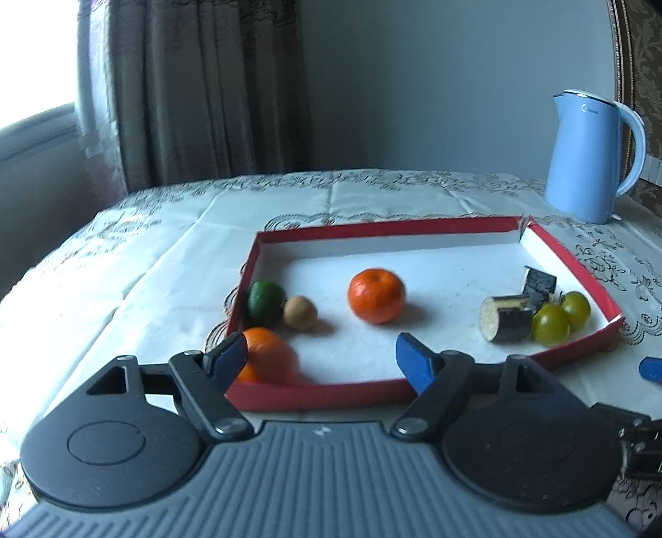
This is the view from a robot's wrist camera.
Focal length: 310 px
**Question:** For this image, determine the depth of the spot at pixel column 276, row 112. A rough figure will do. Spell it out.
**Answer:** Forty-three inches.

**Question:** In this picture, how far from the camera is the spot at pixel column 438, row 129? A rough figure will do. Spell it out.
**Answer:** Forty inches.

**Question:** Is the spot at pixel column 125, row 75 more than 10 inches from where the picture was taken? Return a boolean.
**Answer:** True

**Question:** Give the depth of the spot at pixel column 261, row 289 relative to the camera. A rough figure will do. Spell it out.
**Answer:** Nine inches.

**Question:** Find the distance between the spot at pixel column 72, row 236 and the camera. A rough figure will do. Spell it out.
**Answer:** Seventeen inches.

